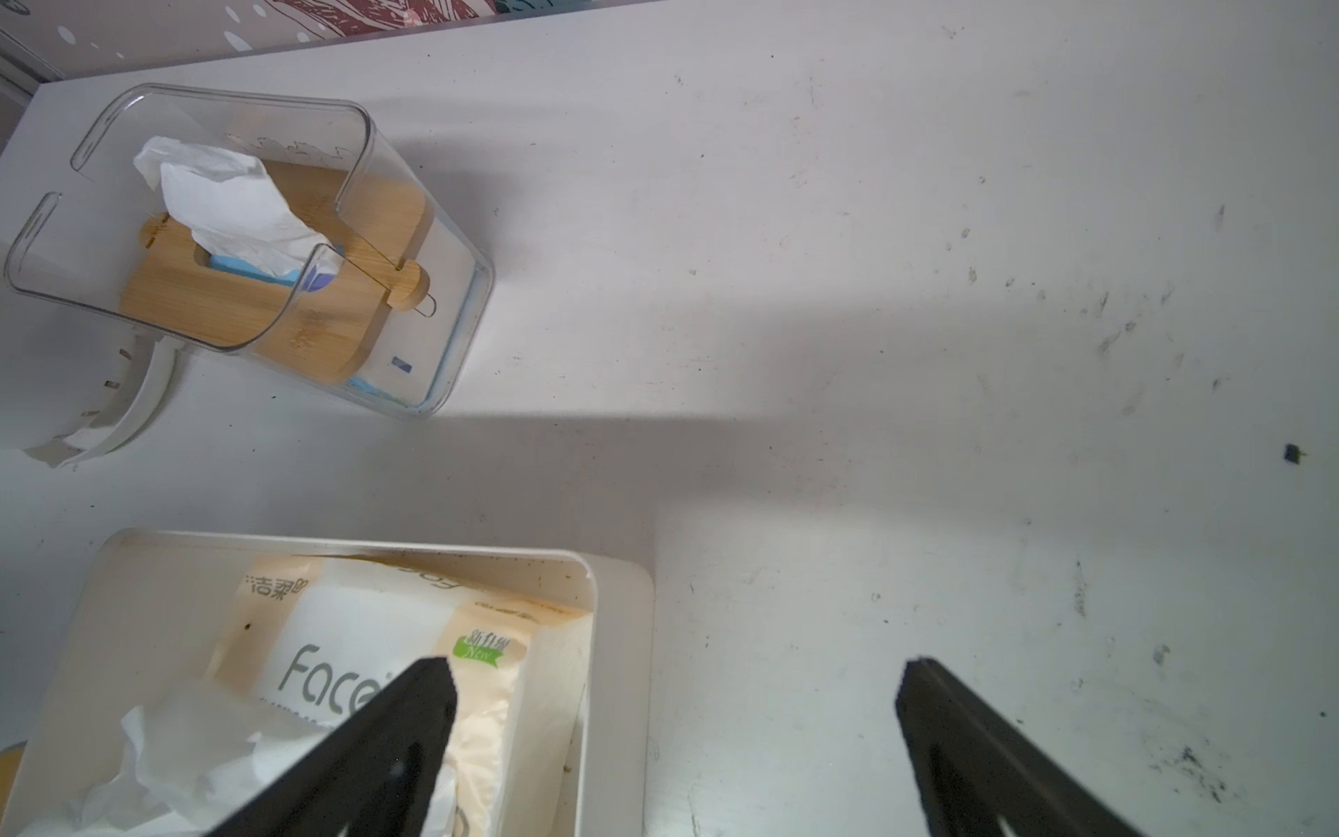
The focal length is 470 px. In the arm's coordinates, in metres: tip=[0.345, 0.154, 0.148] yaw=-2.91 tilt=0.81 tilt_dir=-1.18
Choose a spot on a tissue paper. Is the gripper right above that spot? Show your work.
Tissue paper: at (220, 193)
Where the gripper would land: (722, 626)
Error right in the picture ≈ -0.205 m
Error up in the picture ≈ 0.167 m
Picture right, in the arm's axes = (cos(yaw), sin(yaw)) = (cos(-2.91), sin(-2.91)) = (-0.973, -0.230)
Picture up, in the arm's axes = (-sin(yaw), cos(yaw)) = (0.230, -0.973)
Move = error right · picture right + error up · picture up = -0.205 · (-0.973, -0.230) + 0.167 · (0.230, -0.973) = (0.238, -0.115) m
New position = tip + move = (0.345, 0.154) + (0.238, -0.115) = (0.583, 0.039) m
Length of the move = √(0.238² + (-0.115)²) = 0.264 m
Lined up (within 0.02 m)? 0.264 ≥ 0.02, so no
